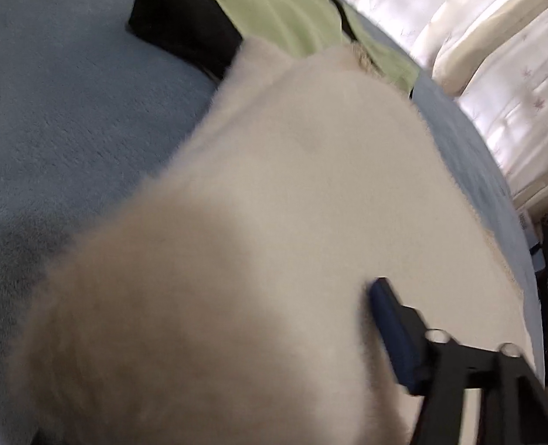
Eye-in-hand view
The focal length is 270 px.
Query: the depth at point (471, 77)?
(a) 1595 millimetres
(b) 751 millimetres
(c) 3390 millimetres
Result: b
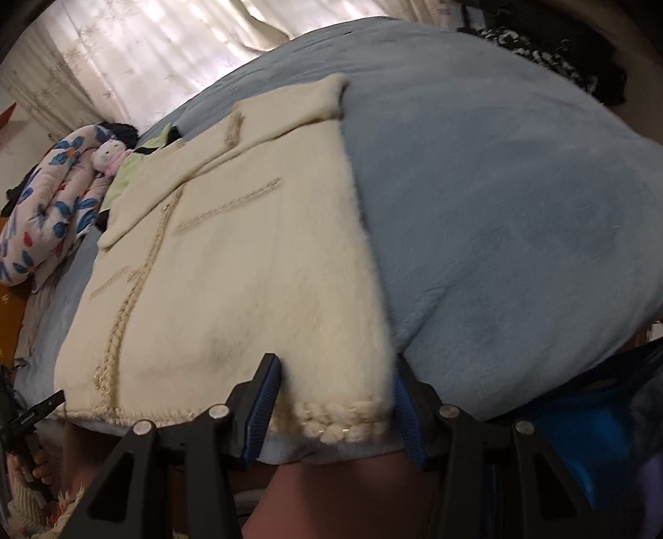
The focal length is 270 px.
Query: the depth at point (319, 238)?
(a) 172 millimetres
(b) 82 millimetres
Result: a
